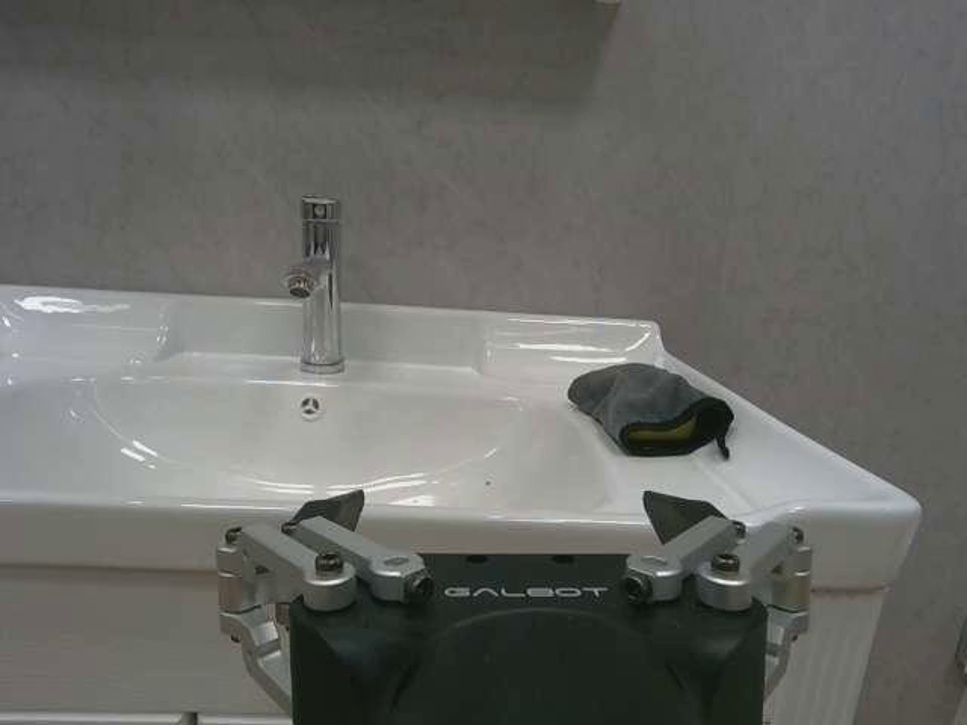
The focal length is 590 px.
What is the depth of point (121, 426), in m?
0.597
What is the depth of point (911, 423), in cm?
80.8
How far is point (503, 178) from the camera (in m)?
0.710
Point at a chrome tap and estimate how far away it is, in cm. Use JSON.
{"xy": [310, 280], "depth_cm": 55.0}
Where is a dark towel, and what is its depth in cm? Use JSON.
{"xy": [645, 407], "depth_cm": 48.7}
